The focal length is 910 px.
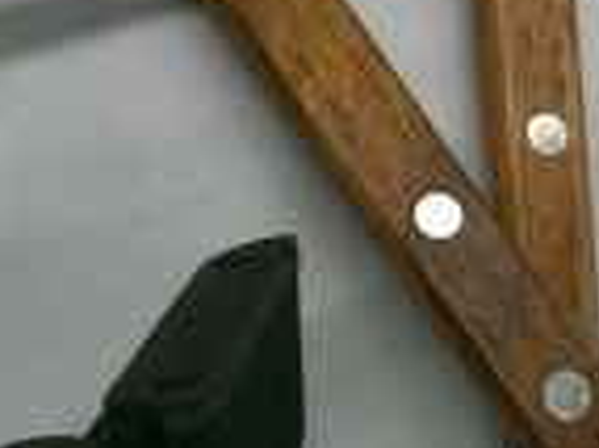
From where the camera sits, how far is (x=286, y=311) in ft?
0.29

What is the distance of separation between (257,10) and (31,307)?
48 millimetres

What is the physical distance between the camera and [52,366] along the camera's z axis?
0.12 meters

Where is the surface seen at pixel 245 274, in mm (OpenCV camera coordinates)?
(-5, 5, 89)

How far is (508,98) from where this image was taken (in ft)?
0.41

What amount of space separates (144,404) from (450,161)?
0.06 metres

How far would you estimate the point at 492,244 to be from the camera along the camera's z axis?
112 mm

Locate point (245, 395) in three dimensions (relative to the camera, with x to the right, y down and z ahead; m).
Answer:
(-0.004, 0.014, 0.073)

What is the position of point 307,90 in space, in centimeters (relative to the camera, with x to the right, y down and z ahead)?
(0.2, -1.7, 11.8)

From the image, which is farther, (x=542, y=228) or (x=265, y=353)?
(x=542, y=228)

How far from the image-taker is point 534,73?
126 millimetres

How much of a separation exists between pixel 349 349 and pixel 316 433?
0.47 inches

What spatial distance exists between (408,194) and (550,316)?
0.02 m

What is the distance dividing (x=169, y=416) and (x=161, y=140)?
0.226 feet

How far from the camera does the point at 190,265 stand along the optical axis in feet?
0.41

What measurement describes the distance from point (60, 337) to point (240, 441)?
0.06 metres

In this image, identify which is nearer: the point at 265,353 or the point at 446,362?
the point at 265,353

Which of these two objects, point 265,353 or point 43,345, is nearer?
point 265,353

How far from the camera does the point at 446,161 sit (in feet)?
0.38

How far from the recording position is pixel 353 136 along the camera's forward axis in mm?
116

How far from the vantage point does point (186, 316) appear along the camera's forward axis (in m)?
0.08
